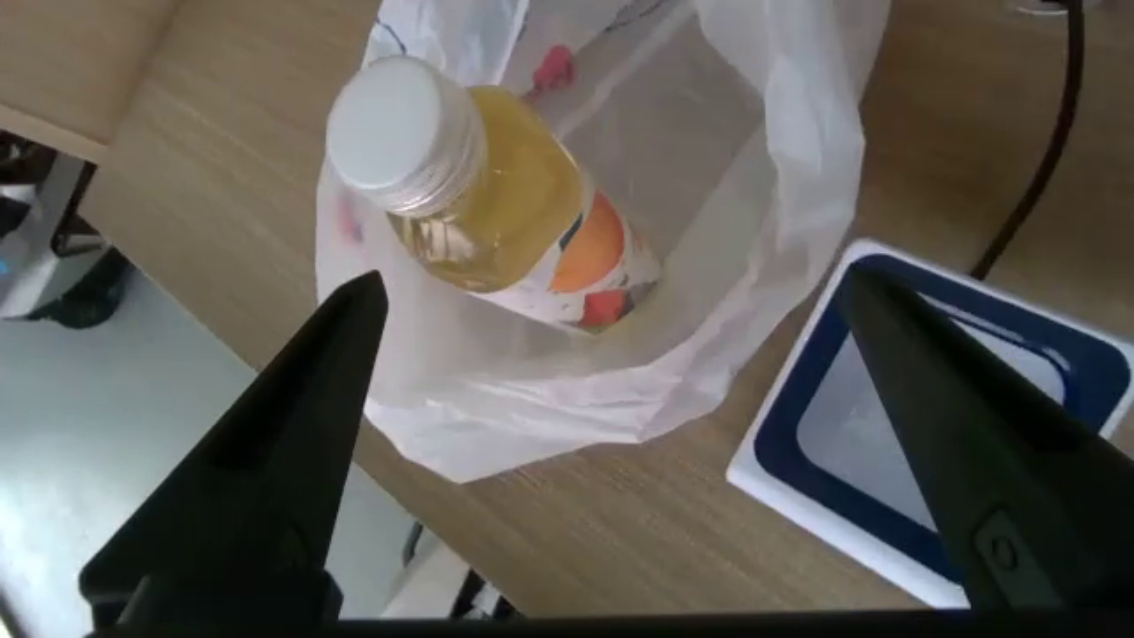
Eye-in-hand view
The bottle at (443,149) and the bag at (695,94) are 7.2 inches apart.
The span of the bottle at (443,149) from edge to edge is 2.3 inches.
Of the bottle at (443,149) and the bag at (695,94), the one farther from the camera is the bag.
